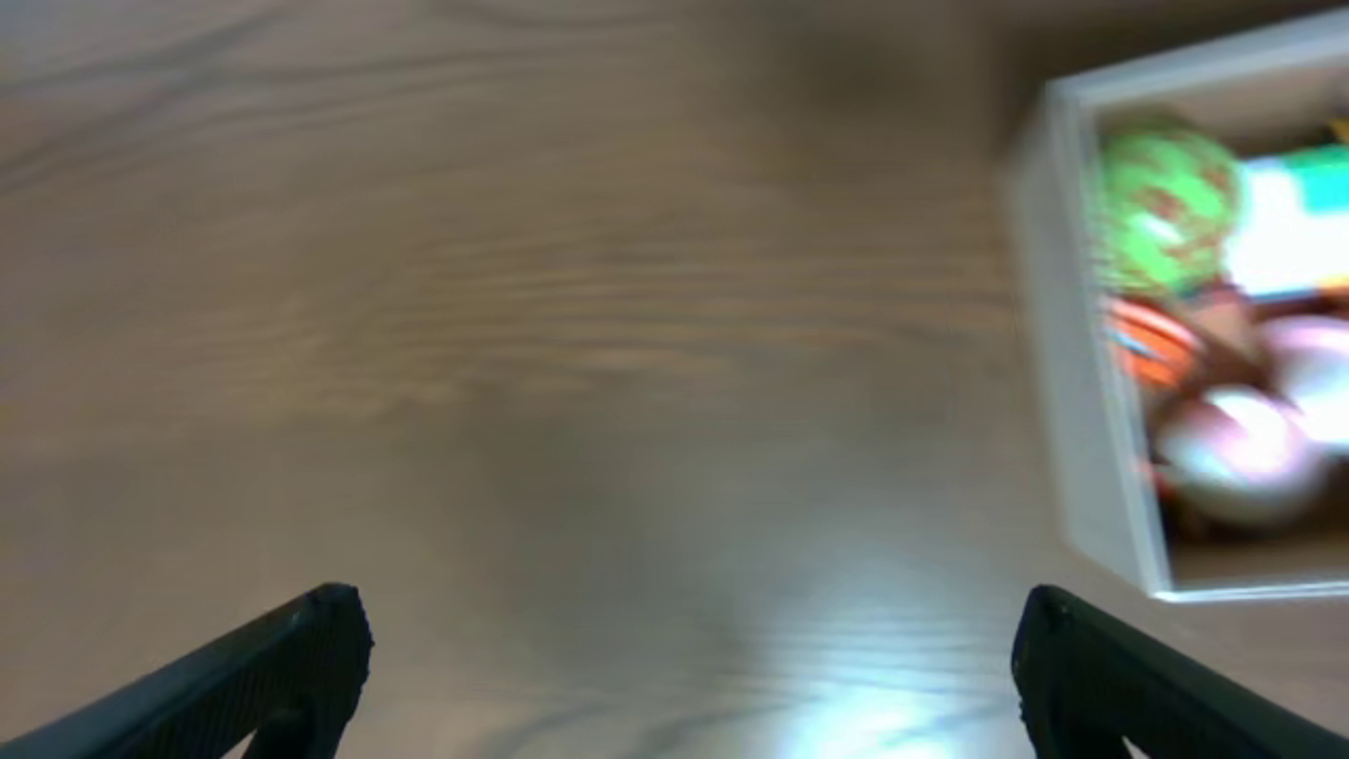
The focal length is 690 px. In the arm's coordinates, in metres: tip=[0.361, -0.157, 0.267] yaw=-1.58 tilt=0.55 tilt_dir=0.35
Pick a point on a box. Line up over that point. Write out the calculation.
Box: pixel (1177, 568)
Going straight down, the gripper lands at: (787, 473)
Error right in the image ≈ 0.155 m
Error up in the image ≈ -0.028 m
Image right, in the arm's axes = (cos(yaw), sin(yaw)) = (cos(-1.58), sin(-1.58)) = (-0.009, -1.000)
Image up, in the arm's axes = (-sin(yaw), cos(yaw)) = (1.000, -0.009)
Move = error right * image right + error up * image up = 0.155 * (-0.009, -1.000) + (-0.028) * (1.000, -0.009) = (-0.029, -0.155) m
New position = tip + move = (0.361, -0.157) + (-0.029, -0.155) = (0.332, -0.312) m
Length of the move = sqrt((-0.029)^2 + (-0.155)^2) = 0.158 m
Lined up before the move (within 0.02 m)? 0.158 >= 0.02, so no
